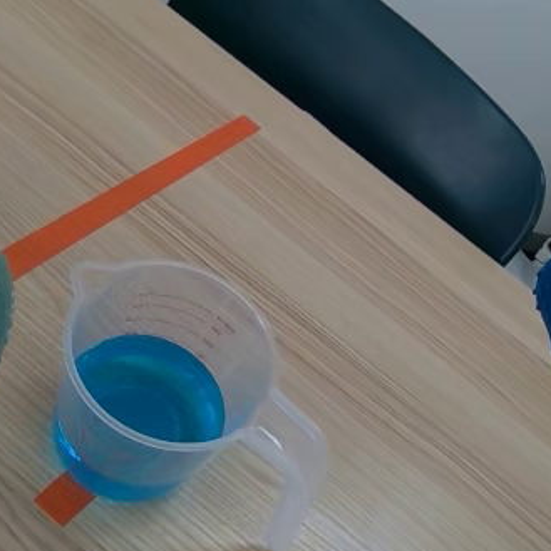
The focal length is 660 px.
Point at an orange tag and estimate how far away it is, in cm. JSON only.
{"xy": [64, 498], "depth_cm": 30.0}
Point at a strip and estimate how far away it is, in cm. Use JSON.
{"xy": [71, 228], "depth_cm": 39.9}
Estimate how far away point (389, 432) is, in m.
0.414
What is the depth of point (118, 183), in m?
0.442
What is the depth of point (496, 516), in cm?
41.0
